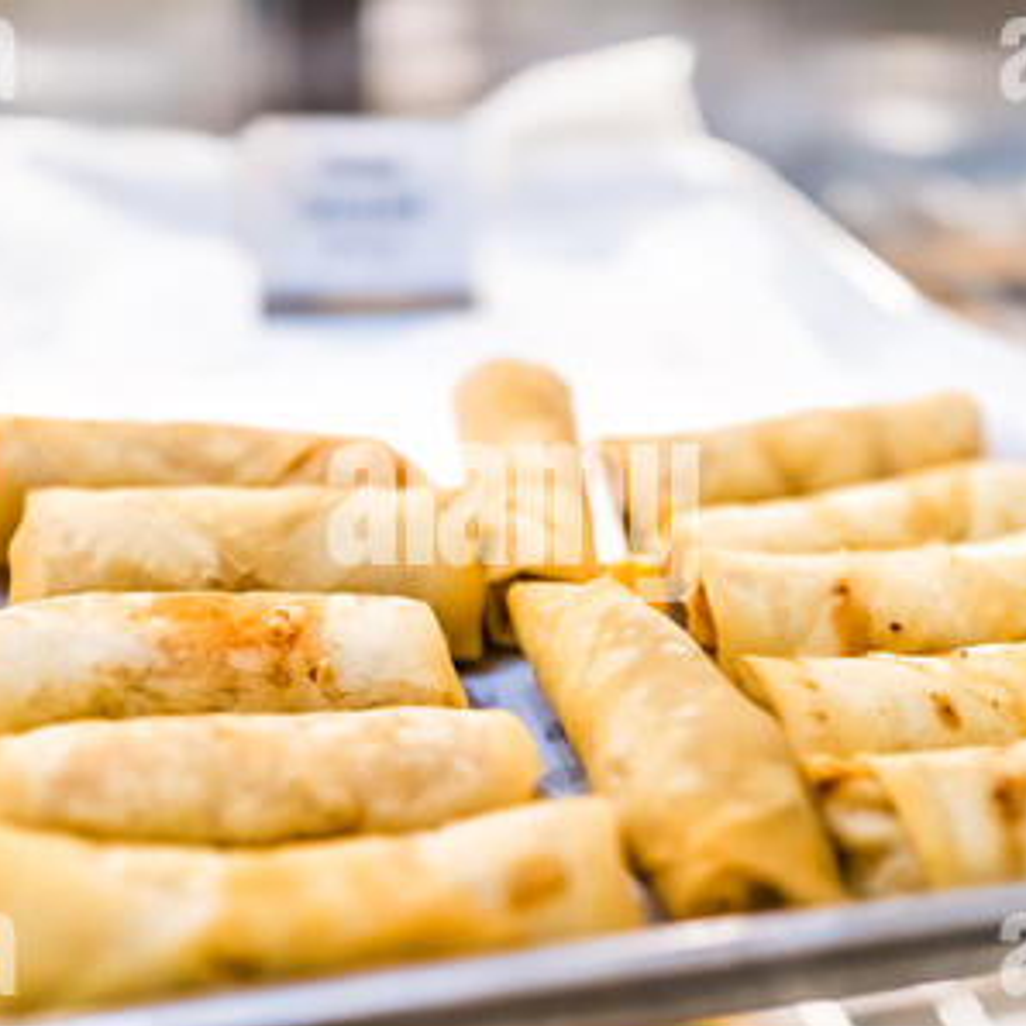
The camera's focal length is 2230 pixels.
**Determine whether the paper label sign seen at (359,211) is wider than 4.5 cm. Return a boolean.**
true

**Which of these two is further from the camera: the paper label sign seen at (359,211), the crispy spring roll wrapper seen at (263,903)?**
the paper label sign

